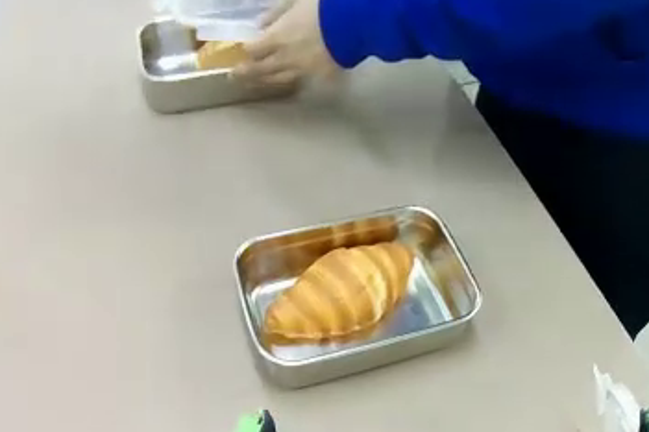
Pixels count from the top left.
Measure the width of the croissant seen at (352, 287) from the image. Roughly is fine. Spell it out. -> seven centimetres
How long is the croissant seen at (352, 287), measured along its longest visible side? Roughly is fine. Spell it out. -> eleven centimetres
